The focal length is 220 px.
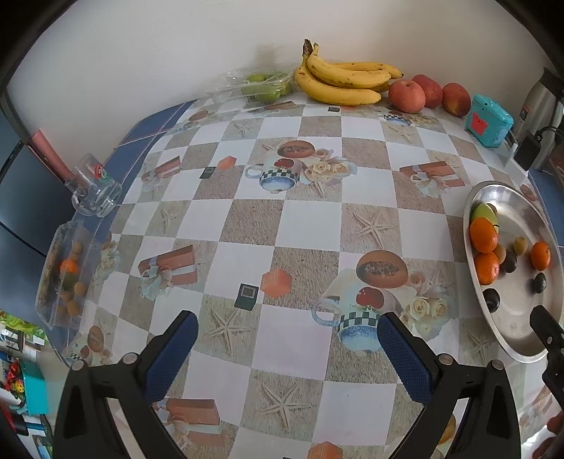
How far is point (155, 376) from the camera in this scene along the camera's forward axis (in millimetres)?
61

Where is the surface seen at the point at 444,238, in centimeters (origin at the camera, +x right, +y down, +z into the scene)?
(18.1, -1.1, 19.8)

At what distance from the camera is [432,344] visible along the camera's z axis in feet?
0.51

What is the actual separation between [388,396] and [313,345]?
8.8cm

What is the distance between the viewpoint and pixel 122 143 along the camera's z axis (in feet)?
1.53

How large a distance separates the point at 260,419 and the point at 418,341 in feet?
0.53

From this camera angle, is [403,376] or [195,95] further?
[195,95]

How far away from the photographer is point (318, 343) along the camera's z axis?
0.18 m

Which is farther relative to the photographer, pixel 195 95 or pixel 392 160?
pixel 195 95

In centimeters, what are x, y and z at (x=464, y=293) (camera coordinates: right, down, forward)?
(18.9, 4.8, 16.7)

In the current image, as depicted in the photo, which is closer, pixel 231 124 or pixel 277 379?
pixel 277 379

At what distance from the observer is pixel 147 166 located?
348mm

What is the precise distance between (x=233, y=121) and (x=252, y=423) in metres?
0.45

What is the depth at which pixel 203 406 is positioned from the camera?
0.16m

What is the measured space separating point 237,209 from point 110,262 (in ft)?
0.77

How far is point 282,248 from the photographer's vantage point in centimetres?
22.6

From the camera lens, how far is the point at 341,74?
0.29m

